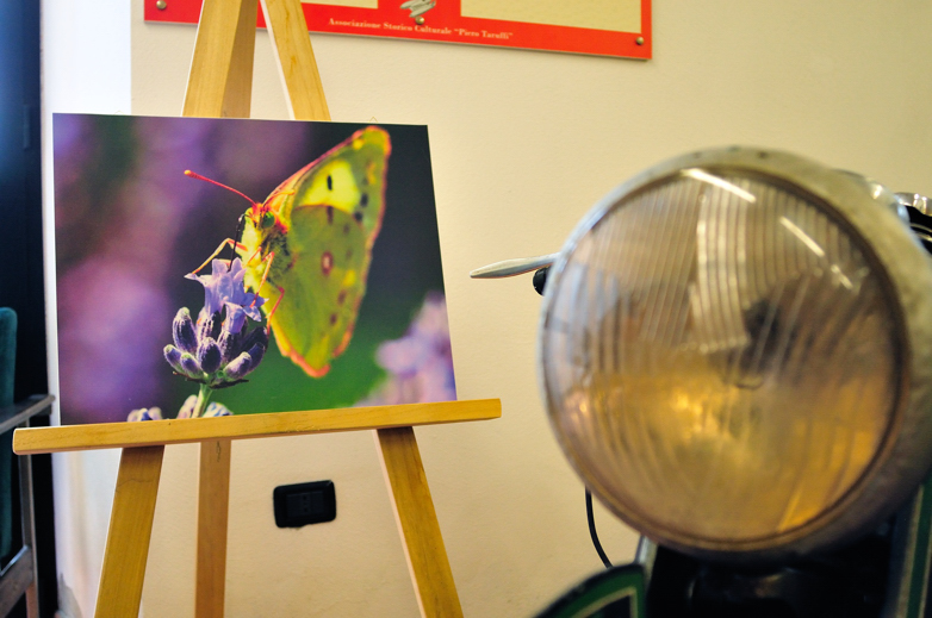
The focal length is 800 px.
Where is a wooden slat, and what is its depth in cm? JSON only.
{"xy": [249, 424], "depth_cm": 72.0}
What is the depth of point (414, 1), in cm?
115.7
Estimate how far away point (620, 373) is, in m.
0.383
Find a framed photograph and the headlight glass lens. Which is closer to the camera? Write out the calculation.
Framed photograph: pixel (246, 268), depth ≈ 83.0 cm
Headlight glass lens: pixel (719, 357), depth ≈ 37.1 cm
Comparison: 37.1 < 83.0
Answer: headlight glass lens
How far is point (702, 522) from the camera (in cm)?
38.1
